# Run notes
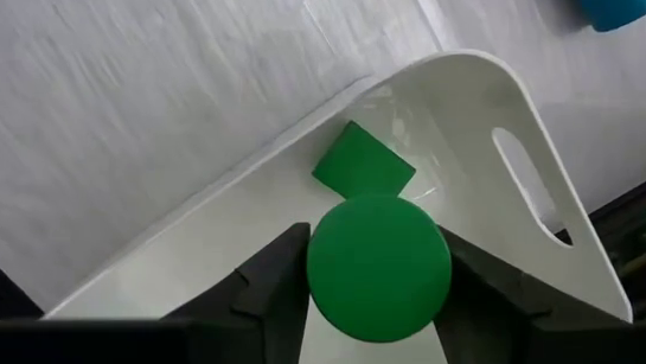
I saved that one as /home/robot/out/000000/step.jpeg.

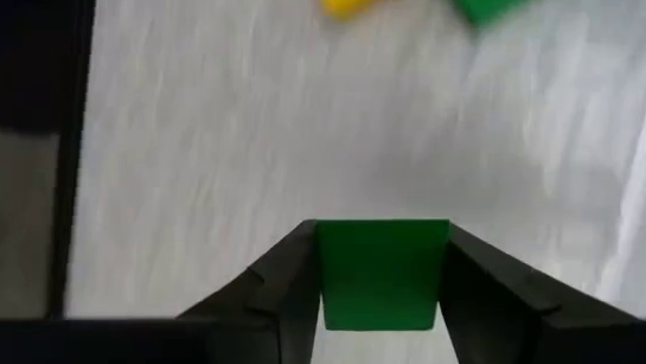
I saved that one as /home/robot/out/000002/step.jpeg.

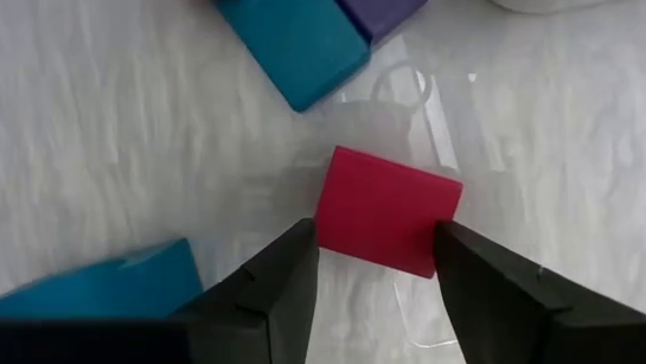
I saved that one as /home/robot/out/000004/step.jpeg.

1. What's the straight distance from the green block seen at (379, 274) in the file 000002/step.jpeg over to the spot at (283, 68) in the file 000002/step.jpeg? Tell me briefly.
4.5 inches
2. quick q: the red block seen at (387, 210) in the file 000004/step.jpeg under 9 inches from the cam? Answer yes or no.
yes
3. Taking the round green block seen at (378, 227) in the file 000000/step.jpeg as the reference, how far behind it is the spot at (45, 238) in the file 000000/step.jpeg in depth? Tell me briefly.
4.5 inches behind.
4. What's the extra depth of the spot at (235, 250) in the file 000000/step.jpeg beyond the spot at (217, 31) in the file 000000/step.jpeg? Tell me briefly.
Roughly 1.1 inches.
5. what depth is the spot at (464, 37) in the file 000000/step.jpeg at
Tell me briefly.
It's about 7.2 inches away.
